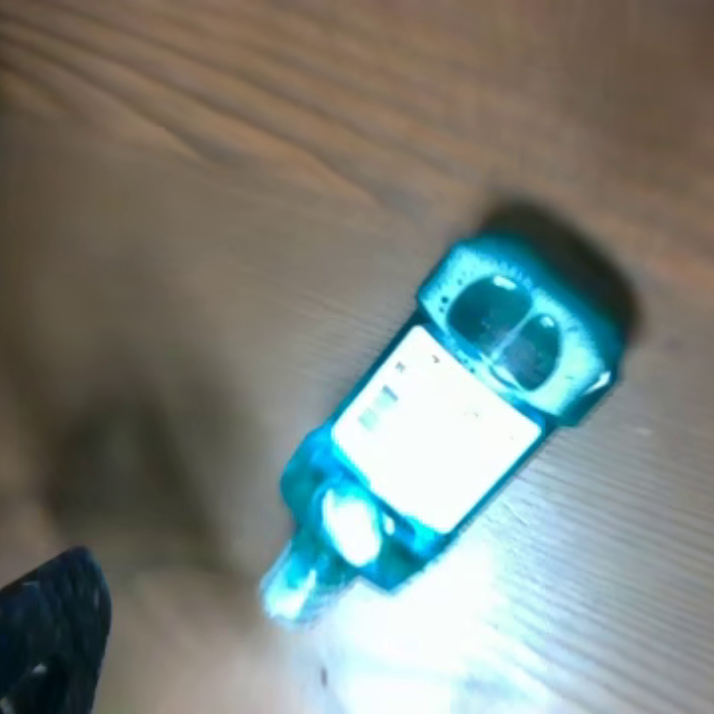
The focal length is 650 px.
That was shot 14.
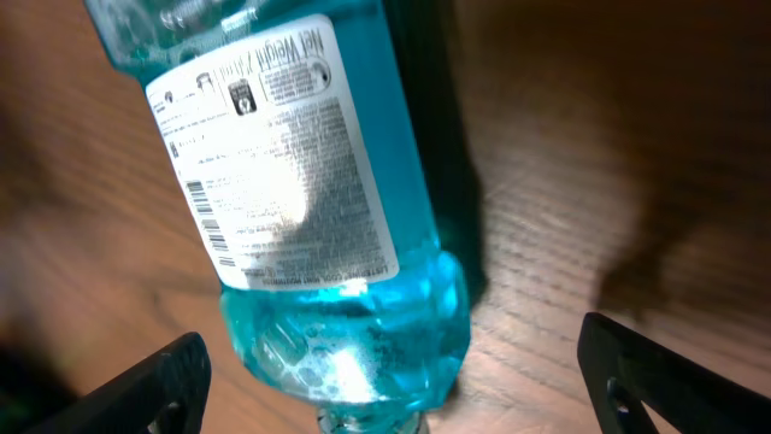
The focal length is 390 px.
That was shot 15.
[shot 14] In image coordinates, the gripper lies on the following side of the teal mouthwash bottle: left.
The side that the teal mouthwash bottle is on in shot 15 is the left.
